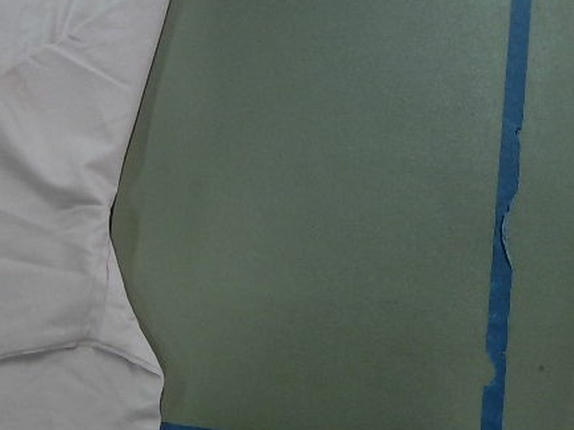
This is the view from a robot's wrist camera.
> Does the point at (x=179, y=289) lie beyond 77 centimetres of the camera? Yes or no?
no
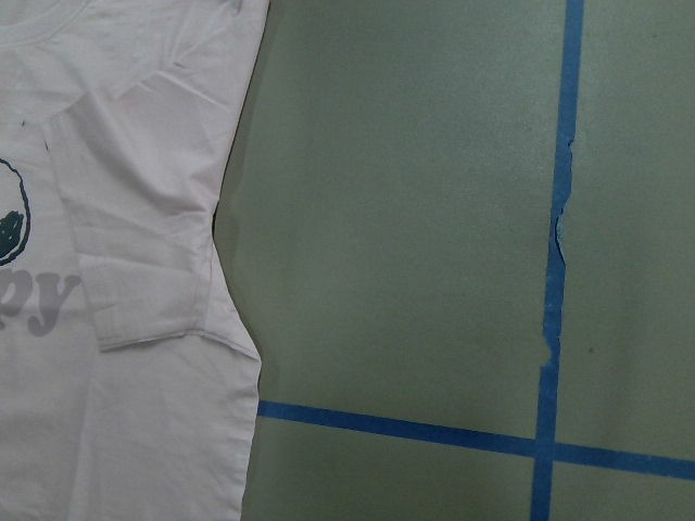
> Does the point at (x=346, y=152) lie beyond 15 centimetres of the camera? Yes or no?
yes
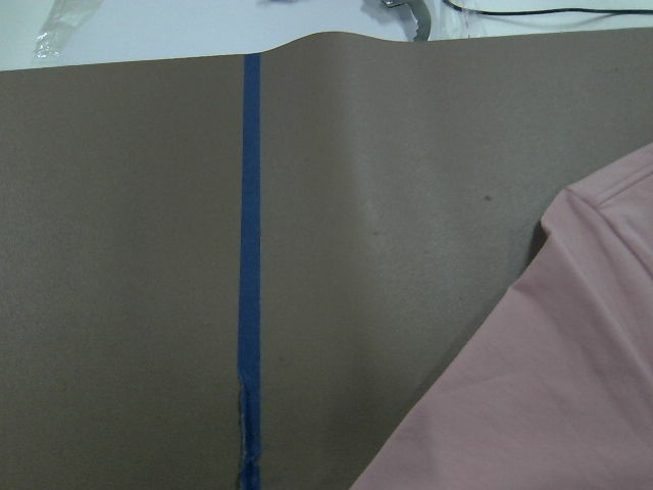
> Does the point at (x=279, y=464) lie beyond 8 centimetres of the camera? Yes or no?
yes
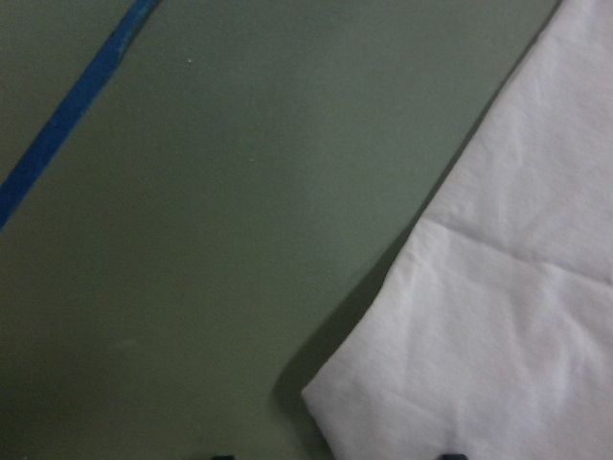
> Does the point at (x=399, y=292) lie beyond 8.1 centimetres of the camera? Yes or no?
yes
